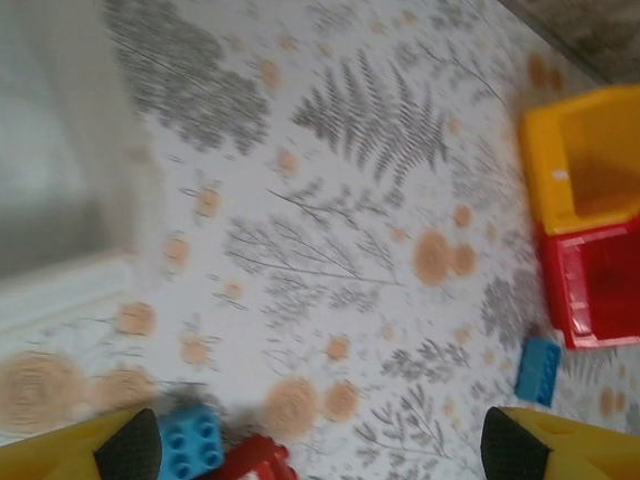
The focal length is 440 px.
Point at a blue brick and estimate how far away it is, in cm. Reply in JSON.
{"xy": [191, 442], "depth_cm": 23.1}
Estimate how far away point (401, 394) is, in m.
0.344
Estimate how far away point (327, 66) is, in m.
0.309
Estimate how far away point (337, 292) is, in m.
0.310
